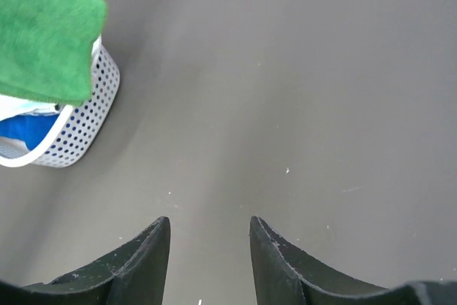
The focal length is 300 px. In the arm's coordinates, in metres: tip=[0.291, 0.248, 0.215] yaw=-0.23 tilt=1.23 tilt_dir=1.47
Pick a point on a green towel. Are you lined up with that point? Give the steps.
Green towel: pixel (34, 43)
Going straight down, the gripper lands at: (272, 257)
Gap right in the picture: about -0.223 m
Gap up in the picture: about 0.219 m
Picture right, in the arm's axes = (cos(yaw), sin(yaw)) = (cos(-0.23), sin(-0.23)) = (0.974, -0.228)
Picture up, in the arm's axes = (-sin(yaw), cos(yaw)) = (0.228, 0.974)
Move = gap right * picture right + gap up * picture up = -0.223 * (0.974, -0.228) + 0.219 * (0.228, 0.974) = (-0.167, 0.264) m
Target = tip + move = (0.291, 0.248) + (-0.167, 0.264) = (0.124, 0.512) m
Distance to move = sqrt((-0.167)^2 + 0.264^2) = 0.312 m
Lined up (within 0.02 m)? 0.312 >= 0.02, so no
